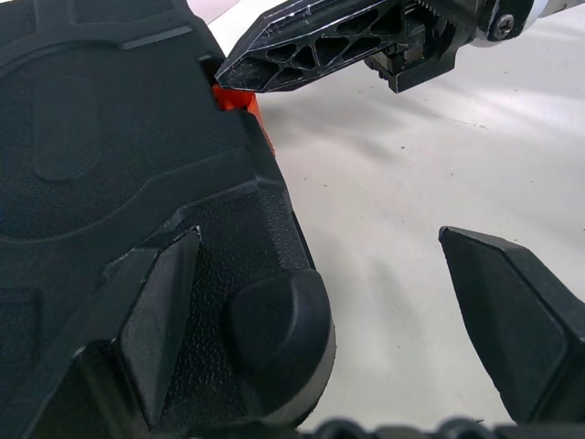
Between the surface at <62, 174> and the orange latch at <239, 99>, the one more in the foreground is the surface at <62, 174>.
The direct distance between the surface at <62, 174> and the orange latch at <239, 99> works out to 2.7 inches.
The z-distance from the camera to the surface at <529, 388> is 2.7 inches.
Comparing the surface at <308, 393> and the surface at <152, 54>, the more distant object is the surface at <152, 54>.
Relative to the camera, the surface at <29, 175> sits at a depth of 4.7 inches.
